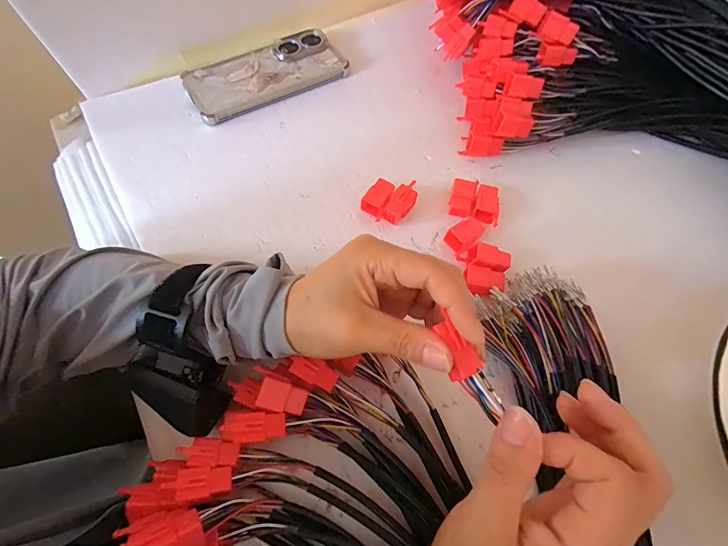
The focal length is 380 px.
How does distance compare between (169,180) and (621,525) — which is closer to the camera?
(621,525)

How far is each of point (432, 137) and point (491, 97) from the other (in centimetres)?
6.5

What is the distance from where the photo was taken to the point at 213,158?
367 millimetres

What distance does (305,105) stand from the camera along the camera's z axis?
1.314 ft

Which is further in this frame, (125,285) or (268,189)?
(268,189)

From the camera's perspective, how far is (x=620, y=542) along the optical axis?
0.513 feet

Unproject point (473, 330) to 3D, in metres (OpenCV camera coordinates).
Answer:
(0.053, 0.028, 0.187)

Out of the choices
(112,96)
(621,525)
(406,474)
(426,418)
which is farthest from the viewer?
(112,96)

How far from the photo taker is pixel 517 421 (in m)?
0.171

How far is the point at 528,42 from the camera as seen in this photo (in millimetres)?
374

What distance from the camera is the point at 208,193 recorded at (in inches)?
13.73

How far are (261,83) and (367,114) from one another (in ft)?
0.380

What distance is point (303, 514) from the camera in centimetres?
23.3

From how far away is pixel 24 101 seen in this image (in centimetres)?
47.2

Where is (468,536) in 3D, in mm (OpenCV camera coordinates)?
(46, 116, 169)

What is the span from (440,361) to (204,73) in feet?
1.278

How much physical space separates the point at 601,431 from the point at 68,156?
489 millimetres

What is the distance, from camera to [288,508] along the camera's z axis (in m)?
0.233

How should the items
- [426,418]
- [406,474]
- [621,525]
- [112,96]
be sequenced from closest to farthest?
[621,525]
[406,474]
[426,418]
[112,96]

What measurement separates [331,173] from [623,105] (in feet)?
0.951

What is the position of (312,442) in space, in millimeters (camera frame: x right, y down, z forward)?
(-35, 116, 263)

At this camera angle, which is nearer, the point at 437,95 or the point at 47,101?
the point at 437,95

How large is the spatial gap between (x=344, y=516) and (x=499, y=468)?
122 mm
